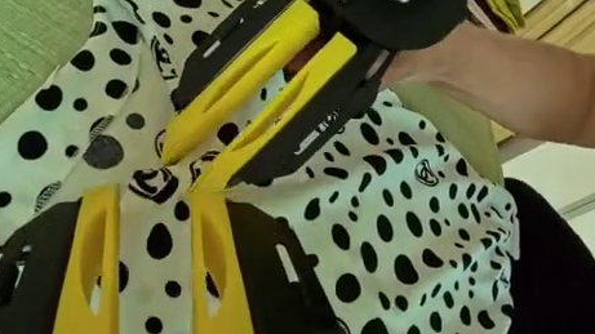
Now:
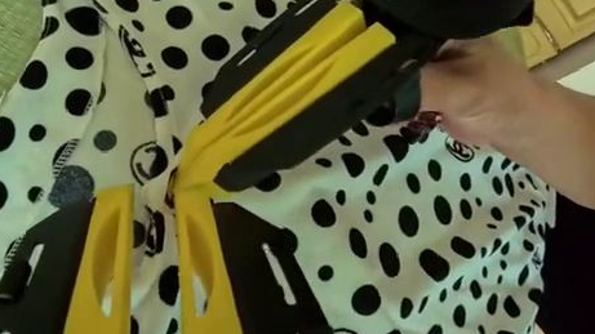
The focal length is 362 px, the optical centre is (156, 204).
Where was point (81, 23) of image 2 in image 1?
[123, 32]
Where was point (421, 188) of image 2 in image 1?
[394, 203]
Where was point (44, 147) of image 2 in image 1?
[84, 117]
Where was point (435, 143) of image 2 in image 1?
[406, 169]
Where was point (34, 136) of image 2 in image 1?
[77, 106]
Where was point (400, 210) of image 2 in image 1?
[378, 218]
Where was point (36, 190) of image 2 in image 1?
[73, 148]
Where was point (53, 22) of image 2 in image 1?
[102, 26]
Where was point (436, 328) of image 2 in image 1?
[415, 329]
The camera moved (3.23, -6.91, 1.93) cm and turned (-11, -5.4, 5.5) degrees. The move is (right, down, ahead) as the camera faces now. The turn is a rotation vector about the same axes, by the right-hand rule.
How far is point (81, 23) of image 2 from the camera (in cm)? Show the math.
Same point in image 1: (123, 32)
Lens distortion: too large to triangulate
Depth ≈ 23.4 cm
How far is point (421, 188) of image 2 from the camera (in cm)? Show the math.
Same point in image 1: (394, 203)
Lens distortion: too large to triangulate
Depth ≈ 27.5 cm
